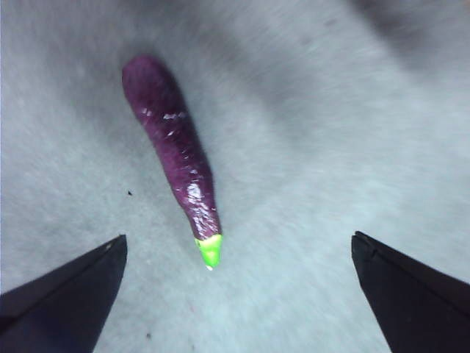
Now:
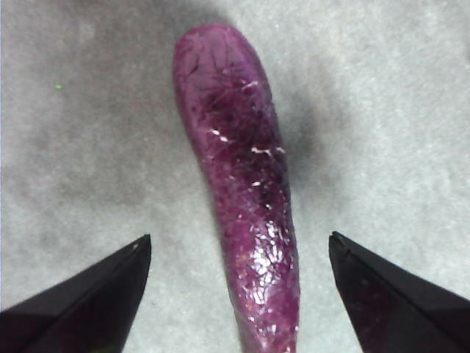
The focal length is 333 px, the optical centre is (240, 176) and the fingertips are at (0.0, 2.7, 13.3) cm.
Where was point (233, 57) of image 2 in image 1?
[148, 72]
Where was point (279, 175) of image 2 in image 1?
[183, 126]
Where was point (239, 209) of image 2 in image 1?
[165, 147]
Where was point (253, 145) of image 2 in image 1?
[165, 114]
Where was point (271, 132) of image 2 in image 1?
[174, 106]
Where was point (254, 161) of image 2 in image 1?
[166, 123]
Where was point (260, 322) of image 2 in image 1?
[192, 205]
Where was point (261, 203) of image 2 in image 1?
[175, 142]
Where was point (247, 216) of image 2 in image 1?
[170, 150]
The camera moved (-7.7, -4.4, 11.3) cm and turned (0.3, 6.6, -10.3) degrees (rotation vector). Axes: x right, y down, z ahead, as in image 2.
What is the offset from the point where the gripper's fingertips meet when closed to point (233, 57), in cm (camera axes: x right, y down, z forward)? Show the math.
In image 1: (148, 72)
Lens distortion: small
Without the rotation = (148, 72) rotated by (-0.3, -6.6, 10.3) degrees = (127, 51)
Parallax in x = 127 - 233 = -106 px
Pixels from centre = 127 - 240 = -113 px
Depth = (focal length * move right - pixels from centre * move ahead) / parallax = (333 * (-7.7) - (-113) * 11.3) / (-106) = (-2564.1 - (-1276.9)) / (-106) = -1287.2 / (-106) = 12.1 cm
Right of the camera = (x - centre x) * depth / focal length = (233 - 240) * 12.1 / 333 = -0.3 cm
Down from the camera = (y - centre y) * depth / focal length = (57 - 176) * 12.1 / 333 = -4.3 cm
Offset = (right, down, depth) - fingertips = (-0.3, -4.3, 12.1) - (0.0, 2.7, 13.3) = (-0.3, -7.0, -1.2) cm
Would the fingertips close on that exact spot? no
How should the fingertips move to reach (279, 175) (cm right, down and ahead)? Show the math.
In image 1: (183, 126)
Lens distortion: small
Without the rotation = (183, 126) rotated by (-0.3, -6.6, 10.3) degrees = (153, 113)
Parallax in x = 153 - 279 = -126 px
Pixels from centre = 153 - 240 = -87 px
Depth = (focal length * move right - pixels from centre * move ahead) / parallax = (333 * (-7.7) - (-87) * 11.3) / (-126) = (-2564.1 - (-983.1)) / (-126) = -1581 / (-126) = 12.5 cm
Right of the camera = (x - centre x) * depth / focal length = (279 - 240) * 12.5 / 333 = 1.5 cm
Down from the camera = (y - centre y) * depth / focal length = (175 - 176) * 12.5 / 333 = 0.0 cm
Offset = (right, down, depth) - fingertips = (1.5, 0.0, 12.5) - (0.0, 2.7, 13.3) = (1.5, -2.7, -0.8) cm
Would the fingertips close on that exact spot? no
